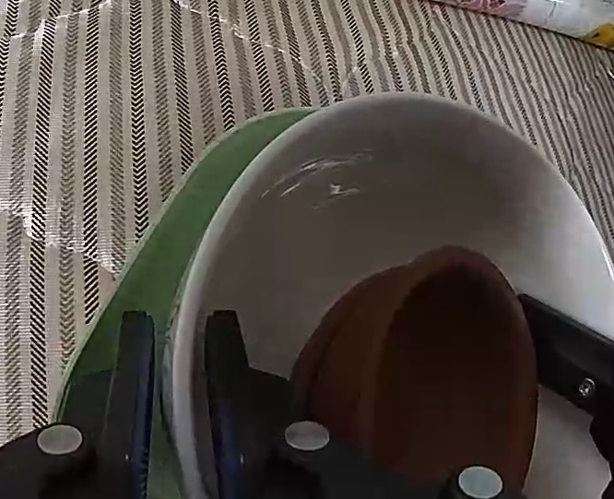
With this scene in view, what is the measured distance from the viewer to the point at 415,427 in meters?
0.125

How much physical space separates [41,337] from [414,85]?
0.181 m

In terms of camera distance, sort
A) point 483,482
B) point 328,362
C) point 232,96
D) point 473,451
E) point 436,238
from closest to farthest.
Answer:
point 483,482
point 328,362
point 473,451
point 436,238
point 232,96

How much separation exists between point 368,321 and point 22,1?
6.67 inches

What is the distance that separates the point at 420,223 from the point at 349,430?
67 millimetres

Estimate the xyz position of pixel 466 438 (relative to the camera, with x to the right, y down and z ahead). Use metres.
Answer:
(0.040, 0.046, 0.130)

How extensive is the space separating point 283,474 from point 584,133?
28.2 centimetres

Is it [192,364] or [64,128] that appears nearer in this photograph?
[192,364]

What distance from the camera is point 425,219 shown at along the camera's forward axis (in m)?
0.147

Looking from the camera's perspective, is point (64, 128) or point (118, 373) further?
point (64, 128)

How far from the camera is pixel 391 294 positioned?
0.107 metres

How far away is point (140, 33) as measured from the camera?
0.191 m

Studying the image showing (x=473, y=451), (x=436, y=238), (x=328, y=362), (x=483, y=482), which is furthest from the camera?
(x=436, y=238)

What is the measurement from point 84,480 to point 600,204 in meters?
0.282

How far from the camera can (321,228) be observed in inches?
5.17

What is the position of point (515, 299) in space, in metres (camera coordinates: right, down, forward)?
(0.053, 0.013, 0.137)

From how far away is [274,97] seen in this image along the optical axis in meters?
0.205

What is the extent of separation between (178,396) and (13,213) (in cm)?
10.1

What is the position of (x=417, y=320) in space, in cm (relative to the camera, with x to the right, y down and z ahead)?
(2.6, 1.6, 12.9)

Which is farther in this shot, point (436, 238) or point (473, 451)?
point (436, 238)

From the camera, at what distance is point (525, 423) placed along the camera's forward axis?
0.435 feet

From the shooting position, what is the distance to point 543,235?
14.6 cm

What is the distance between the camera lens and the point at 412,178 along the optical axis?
0.460 feet
